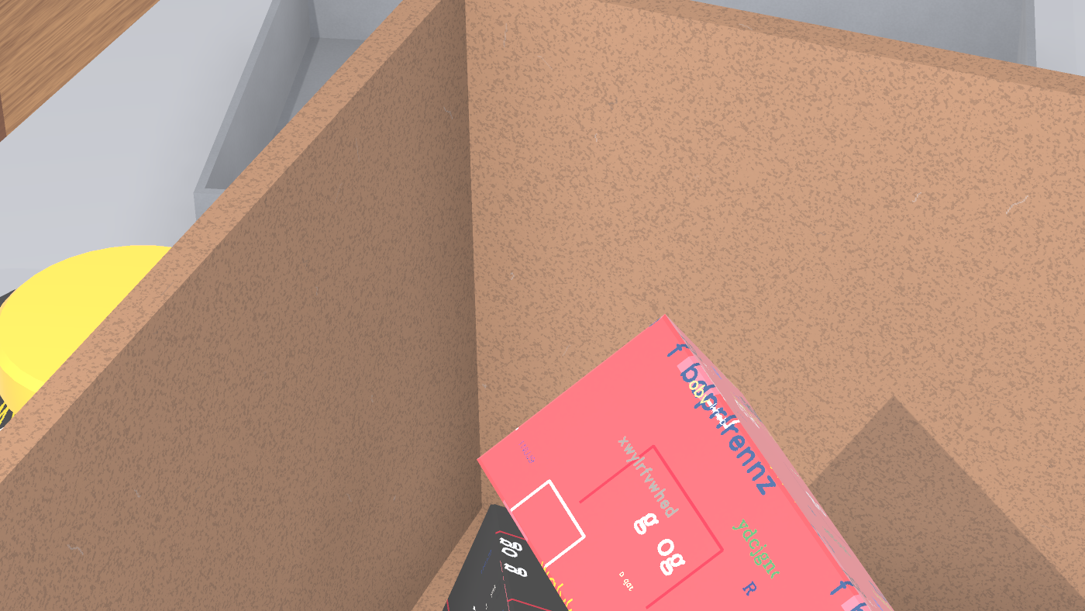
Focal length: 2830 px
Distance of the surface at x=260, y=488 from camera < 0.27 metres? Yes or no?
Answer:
No.
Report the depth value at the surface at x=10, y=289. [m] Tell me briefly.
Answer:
0.876 metres or so.
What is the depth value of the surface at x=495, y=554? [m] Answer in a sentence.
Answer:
The camera is 0.662 metres from the surface at x=495, y=554.
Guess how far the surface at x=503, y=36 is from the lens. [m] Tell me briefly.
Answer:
0.691 metres.
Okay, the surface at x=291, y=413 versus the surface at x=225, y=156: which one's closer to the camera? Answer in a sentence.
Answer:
The surface at x=291, y=413 is closer to the camera.
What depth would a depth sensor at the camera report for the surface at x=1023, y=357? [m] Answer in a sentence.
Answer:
Its depth is about 0.682 metres.
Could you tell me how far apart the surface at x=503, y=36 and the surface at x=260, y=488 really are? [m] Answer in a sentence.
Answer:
The distance is about 0.131 metres.
